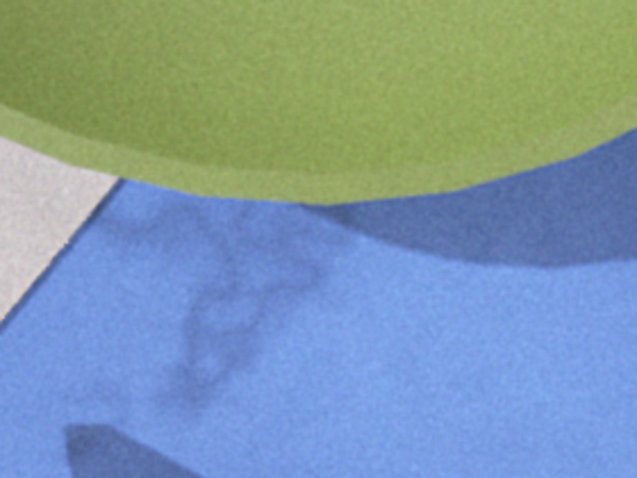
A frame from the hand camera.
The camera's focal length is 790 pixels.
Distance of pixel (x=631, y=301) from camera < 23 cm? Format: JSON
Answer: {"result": true}
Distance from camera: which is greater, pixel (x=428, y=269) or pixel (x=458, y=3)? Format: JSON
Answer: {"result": "pixel (x=428, y=269)"}
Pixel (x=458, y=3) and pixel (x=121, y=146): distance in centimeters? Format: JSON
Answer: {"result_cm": 4.3}
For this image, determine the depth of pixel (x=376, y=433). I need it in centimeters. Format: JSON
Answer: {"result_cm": 12.7}
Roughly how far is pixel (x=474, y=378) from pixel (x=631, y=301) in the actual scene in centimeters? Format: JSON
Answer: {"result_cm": 2.8}
